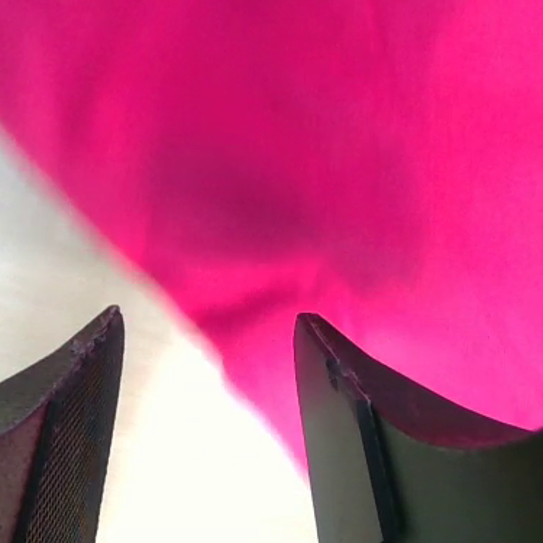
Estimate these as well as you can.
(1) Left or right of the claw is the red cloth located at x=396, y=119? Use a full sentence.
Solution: The red cloth lies to the gripper's right.
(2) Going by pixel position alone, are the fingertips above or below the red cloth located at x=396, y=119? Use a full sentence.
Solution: The fingertips appear below the red cloth located at x=396, y=119 in the photo.
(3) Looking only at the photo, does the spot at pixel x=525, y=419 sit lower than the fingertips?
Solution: Yes.
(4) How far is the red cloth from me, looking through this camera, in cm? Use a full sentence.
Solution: The z-distance from the camera to the red cloth is 14.1 centimeters.
